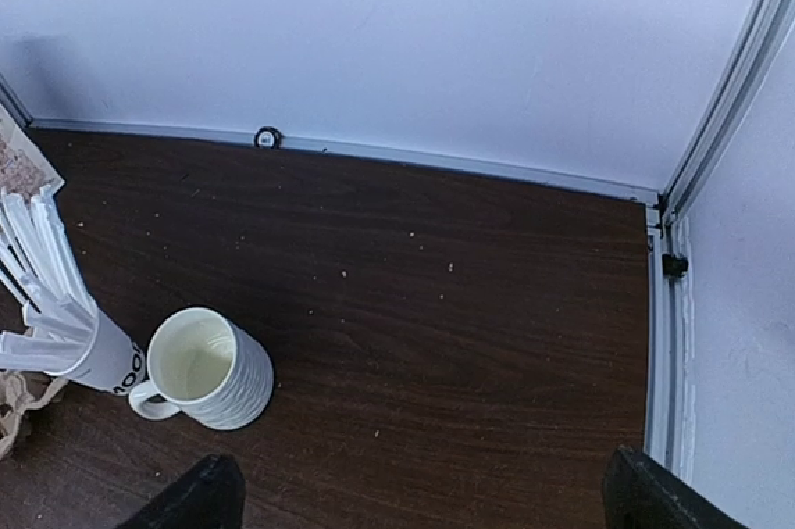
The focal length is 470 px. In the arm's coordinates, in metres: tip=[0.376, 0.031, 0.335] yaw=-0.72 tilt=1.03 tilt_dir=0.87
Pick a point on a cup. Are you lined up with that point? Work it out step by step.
Cup: pixel (209, 368)
Going straight down, the gripper lands at: (438, 515)
Offset right in the picture ≈ -0.227 m
Offset up in the picture ≈ 0.133 m
Picture right, in the arm's axes = (cos(yaw), sin(yaw)) = (cos(-0.72), sin(-0.72)) = (0.752, -0.659)
Picture up, in the arm's axes = (-sin(yaw), cos(yaw)) = (0.659, 0.752)
Move = offset right * picture right + offset up * picture up = -0.227 * (0.752, -0.659) + 0.133 * (0.659, 0.752) = (-0.083, 0.250) m
Goal = tip + move = (0.376, 0.031) + (-0.083, 0.250) = (0.293, 0.281) m
Length of the move = sqrt((-0.083)^2 + 0.250^2) = 0.263 m
Lined up (within 0.02 m)? 0.263 >= 0.02, so no
